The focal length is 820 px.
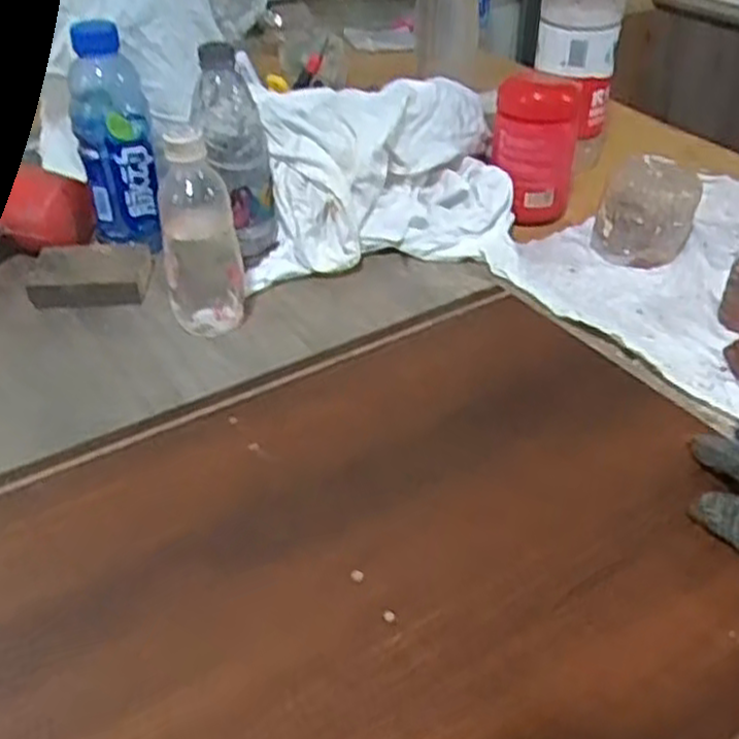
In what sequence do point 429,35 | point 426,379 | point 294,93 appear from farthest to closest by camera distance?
point 429,35
point 294,93
point 426,379

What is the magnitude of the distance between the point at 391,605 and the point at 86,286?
0.455 metres

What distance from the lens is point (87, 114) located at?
75.8 cm

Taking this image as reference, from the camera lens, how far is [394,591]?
1.478 ft

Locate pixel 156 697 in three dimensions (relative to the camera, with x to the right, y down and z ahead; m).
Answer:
(-0.106, 0.163, 0.404)

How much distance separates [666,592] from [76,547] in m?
0.331

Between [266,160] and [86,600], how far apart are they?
19.05 inches

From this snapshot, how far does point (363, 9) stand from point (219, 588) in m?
1.598

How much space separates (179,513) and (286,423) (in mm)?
107

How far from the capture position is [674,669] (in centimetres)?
41.2

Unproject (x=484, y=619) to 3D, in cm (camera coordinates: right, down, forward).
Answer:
(6.2, 13.4, 43.6)

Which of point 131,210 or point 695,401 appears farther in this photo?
point 131,210

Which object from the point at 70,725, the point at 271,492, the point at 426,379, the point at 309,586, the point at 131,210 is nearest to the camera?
the point at 70,725

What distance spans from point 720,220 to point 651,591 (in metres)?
0.552

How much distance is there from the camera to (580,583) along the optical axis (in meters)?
0.449

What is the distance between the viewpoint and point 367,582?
0.455m

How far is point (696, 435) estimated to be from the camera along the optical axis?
0.529 metres

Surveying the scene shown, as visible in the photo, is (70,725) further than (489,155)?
No

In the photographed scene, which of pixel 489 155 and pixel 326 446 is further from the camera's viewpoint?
pixel 489 155

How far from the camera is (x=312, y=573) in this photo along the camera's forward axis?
0.463 m

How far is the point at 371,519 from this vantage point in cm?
49.3

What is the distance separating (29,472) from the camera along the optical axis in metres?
0.534

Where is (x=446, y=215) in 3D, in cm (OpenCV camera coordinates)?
(7.9, -15.7, 83.9)
